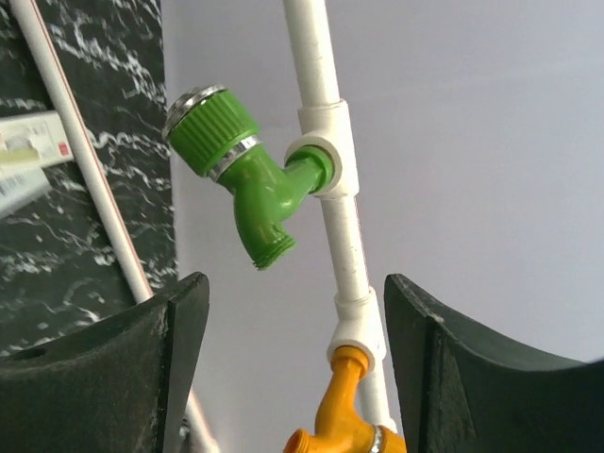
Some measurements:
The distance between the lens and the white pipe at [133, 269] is 0.60 meters.
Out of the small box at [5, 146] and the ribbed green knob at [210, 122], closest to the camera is the ribbed green knob.
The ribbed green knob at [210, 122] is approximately 0.04 meters in width.
